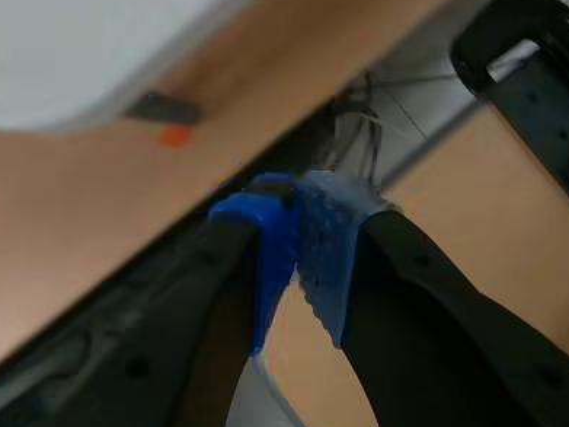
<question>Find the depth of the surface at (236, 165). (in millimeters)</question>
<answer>421 mm</answer>
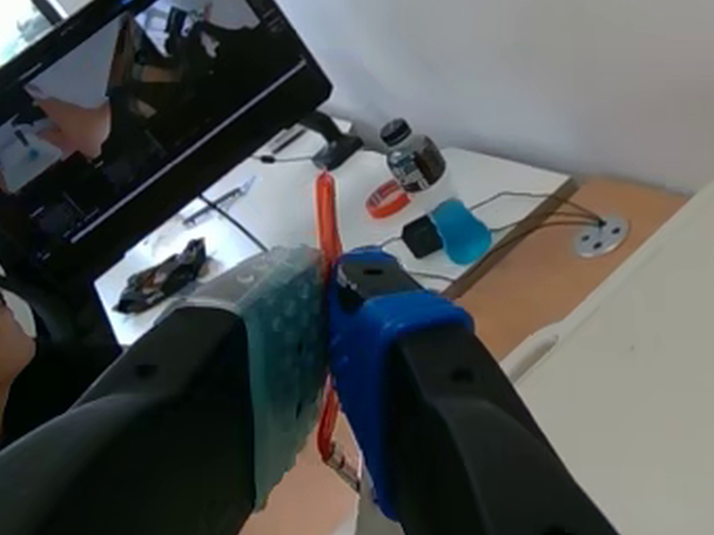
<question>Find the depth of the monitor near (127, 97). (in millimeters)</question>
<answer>1441 mm</answer>
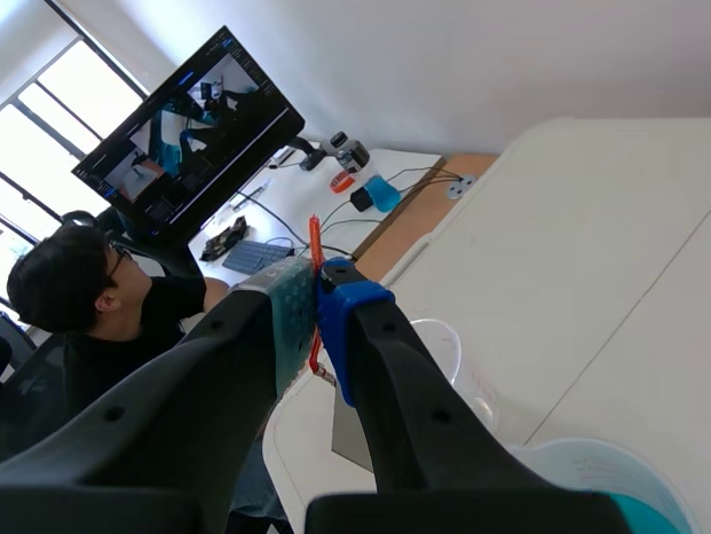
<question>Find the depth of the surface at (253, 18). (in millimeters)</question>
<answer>1377 mm</answer>
